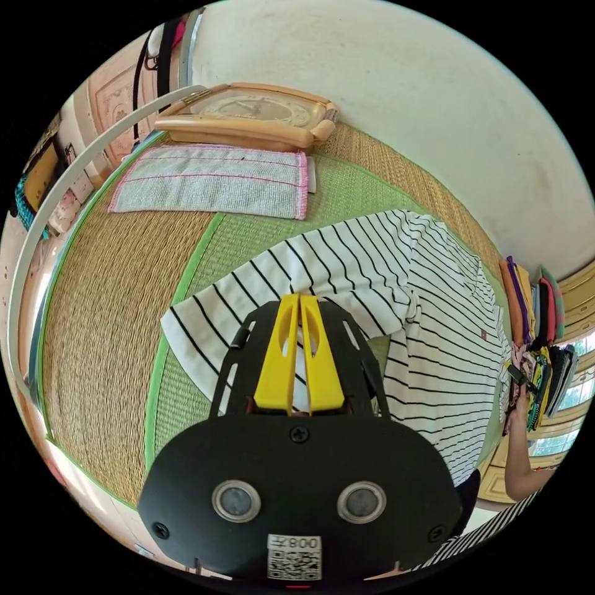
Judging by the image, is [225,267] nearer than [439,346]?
Yes

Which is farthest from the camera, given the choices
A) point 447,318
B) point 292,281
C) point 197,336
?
point 447,318

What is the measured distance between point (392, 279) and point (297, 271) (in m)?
0.190

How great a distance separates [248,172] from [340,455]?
389 millimetres

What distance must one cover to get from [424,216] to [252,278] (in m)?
0.526

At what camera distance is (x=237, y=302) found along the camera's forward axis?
0.754 ft

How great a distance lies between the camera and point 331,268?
0.283 metres

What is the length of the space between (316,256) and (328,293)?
0.217ft

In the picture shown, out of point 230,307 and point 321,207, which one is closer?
point 230,307

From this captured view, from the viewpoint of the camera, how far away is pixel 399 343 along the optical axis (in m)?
0.280

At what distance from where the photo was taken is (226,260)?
24.7 cm

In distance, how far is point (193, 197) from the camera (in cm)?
24.4

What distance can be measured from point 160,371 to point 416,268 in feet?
1.704

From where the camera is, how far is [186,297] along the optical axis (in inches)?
8.68

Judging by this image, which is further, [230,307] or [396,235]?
[396,235]

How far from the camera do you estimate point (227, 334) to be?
0.213 meters

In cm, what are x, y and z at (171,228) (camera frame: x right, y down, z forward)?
(-21.6, -12.7, 23.5)

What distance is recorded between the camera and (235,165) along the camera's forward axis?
0.272 m

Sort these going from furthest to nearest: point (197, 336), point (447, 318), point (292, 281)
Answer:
point (447, 318) → point (292, 281) → point (197, 336)

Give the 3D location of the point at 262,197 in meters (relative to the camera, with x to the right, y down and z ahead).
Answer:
(-0.064, -0.186, 0.272)

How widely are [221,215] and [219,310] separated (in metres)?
0.168

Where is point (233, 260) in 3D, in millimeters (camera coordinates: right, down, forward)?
(-98, -64, 250)

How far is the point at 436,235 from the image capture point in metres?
0.401
